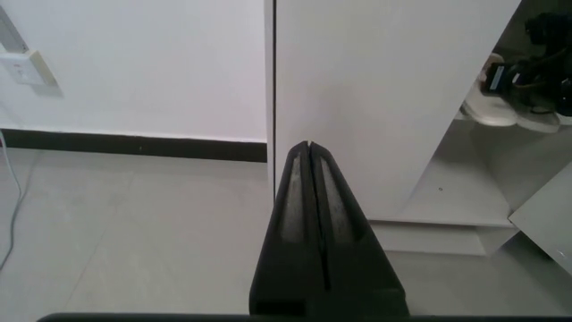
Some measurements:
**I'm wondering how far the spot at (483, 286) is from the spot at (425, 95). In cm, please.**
~50.8 cm

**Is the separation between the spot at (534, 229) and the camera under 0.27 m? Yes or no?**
no

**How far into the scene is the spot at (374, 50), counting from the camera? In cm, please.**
~31.3 cm

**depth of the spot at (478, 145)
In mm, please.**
~657 mm

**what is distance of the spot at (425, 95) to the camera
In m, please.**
~0.352 m

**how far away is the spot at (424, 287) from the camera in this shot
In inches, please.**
~24.1 in

